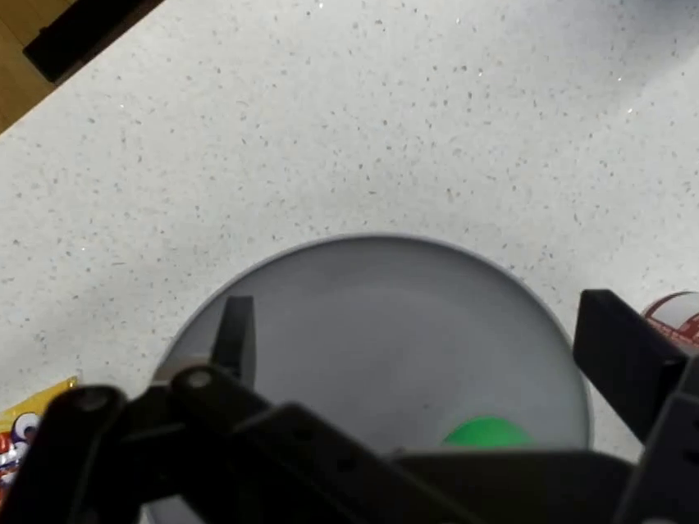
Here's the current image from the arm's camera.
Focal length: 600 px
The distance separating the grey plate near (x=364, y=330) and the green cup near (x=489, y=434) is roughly 99 mm.
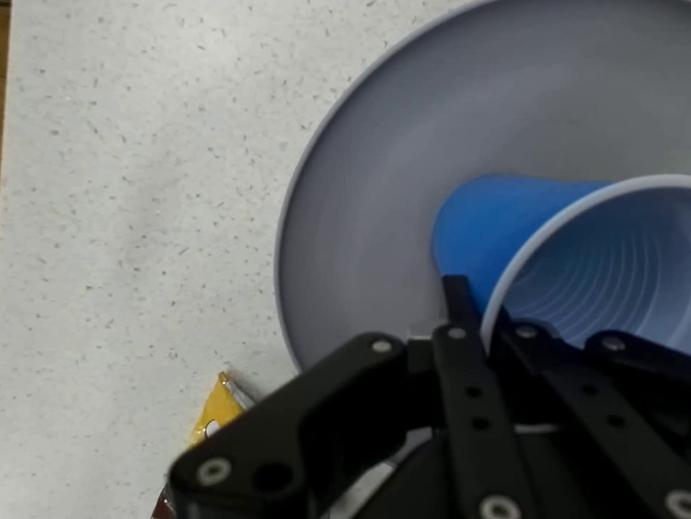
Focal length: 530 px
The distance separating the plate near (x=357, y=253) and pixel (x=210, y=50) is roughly 113 mm.
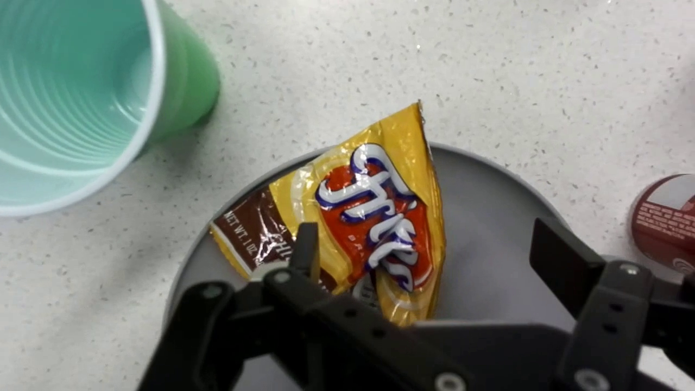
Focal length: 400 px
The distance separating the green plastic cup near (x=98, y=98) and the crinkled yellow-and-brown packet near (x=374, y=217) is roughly 153 mm.
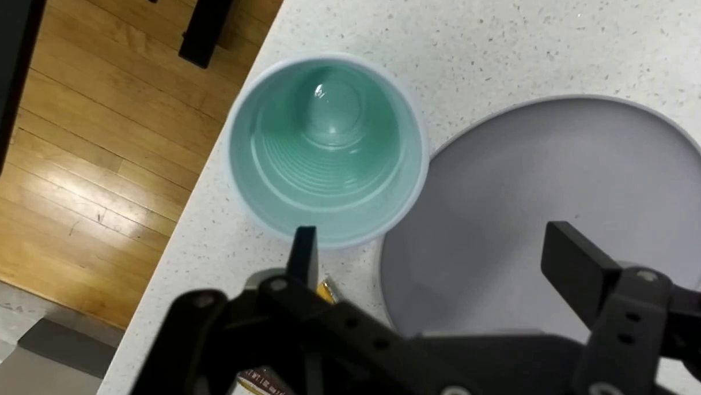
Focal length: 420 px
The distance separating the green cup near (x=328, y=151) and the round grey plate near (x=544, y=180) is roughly 164 mm.
